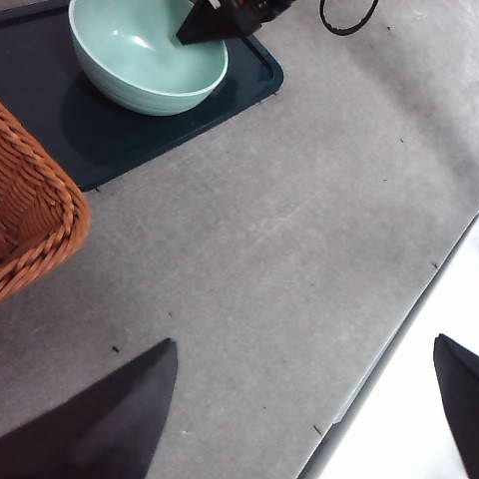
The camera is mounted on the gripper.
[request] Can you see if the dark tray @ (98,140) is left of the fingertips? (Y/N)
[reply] Y
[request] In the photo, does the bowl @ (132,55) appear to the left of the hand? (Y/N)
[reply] Y
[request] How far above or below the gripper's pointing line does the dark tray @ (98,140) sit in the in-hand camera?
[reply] 1.9 cm up
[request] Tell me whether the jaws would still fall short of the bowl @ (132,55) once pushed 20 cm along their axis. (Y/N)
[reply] Y
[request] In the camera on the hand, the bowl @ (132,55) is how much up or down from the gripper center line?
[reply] 8.3 cm up
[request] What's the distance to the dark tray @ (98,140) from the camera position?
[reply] 36.0 cm
